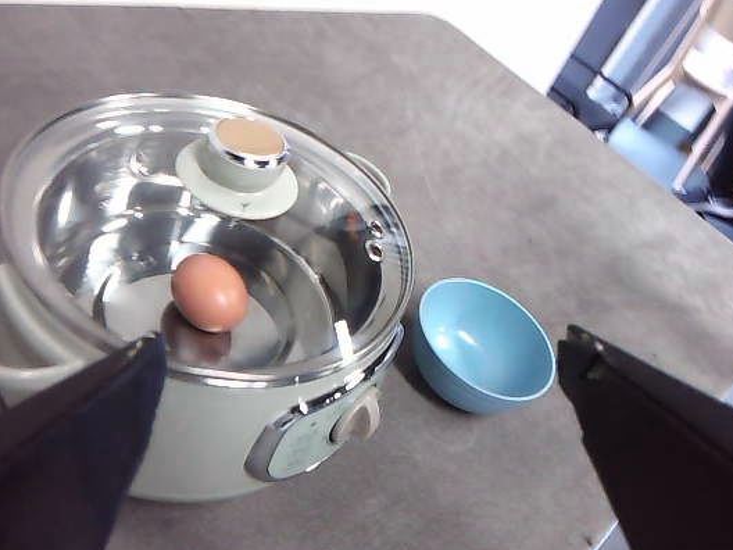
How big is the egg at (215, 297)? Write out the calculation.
Actual span ≈ 5.6 cm
Edges: (180, 262), (240, 322)
Span in pixels = sqrt((240 - 180)^2 + (322 - 262)^2) = 85 px
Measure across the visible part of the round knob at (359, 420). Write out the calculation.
Actual span ≈ 3.2 cm
Edges: (339, 442), (378, 402)
Span in pixels = sqrt((378 - 339)^2 + (442 - 402)^2) = 56 px
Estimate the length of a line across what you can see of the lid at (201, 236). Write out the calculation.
Actual span ≈ 23.4 cm
Edges: (3, 172), (406, 302)
Span in pixels = sqrt((406 - 3)^2 + (302 - 172)^2) = 423 px
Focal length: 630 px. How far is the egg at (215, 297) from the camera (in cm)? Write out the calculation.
Depth = focal length * actual span / span in pixels = 630 * 5.6 / 85 = 41.5 cm
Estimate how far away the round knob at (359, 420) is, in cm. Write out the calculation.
Depth = focal length * actual span / span in pixels = 630 * 3.2 / 56 = 36.0 cm
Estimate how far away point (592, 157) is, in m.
0.95
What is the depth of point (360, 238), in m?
0.44
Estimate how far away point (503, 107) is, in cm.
97.7
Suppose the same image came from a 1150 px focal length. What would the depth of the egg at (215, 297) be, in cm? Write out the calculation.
Depth = focal length * actual span / span in pixels = 1150 * 5.6 / 85 = 75.8 cm
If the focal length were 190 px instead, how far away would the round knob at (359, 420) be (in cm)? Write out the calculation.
Depth = focal length * actual span / span in pixels = 190 * 3.2 / 56 = 10.9 cm
